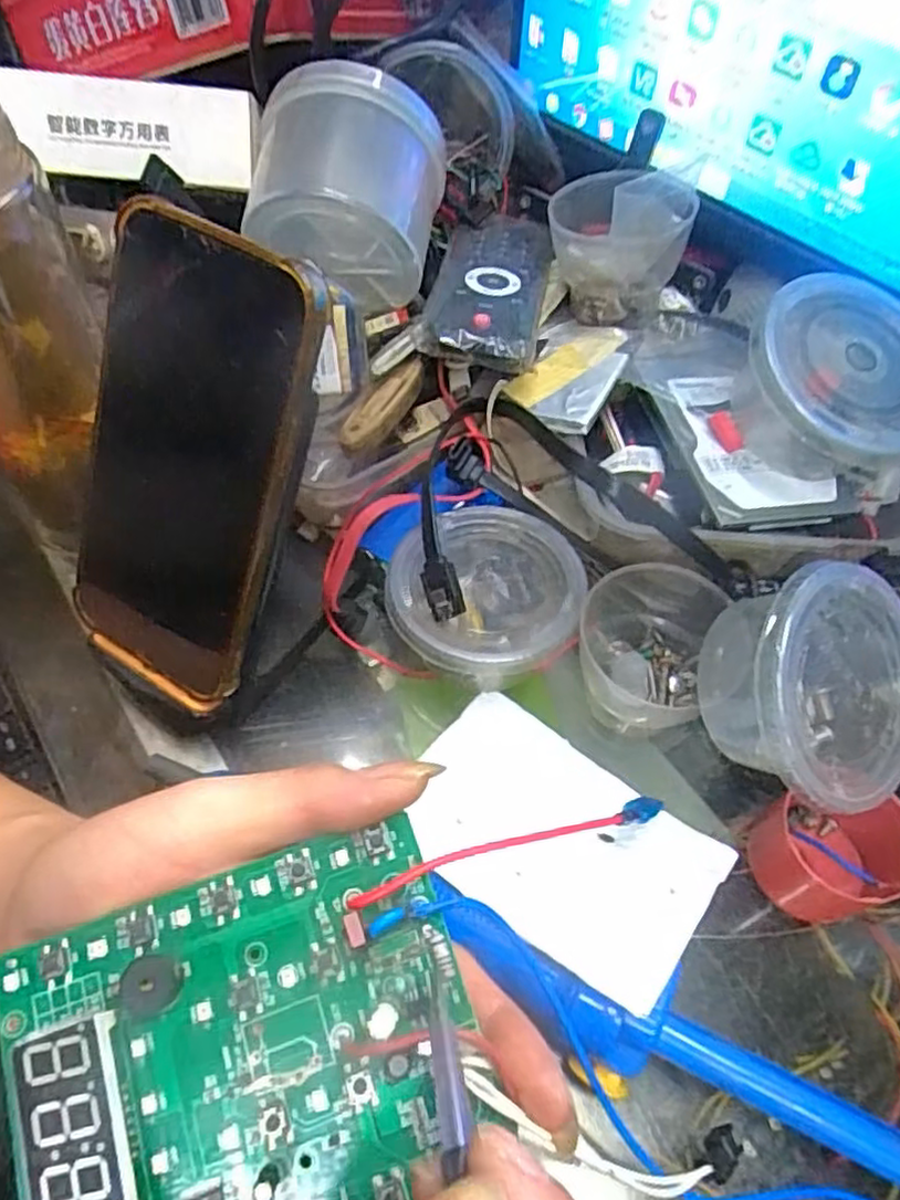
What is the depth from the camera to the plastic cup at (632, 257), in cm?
34.7
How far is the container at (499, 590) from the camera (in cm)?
31.8
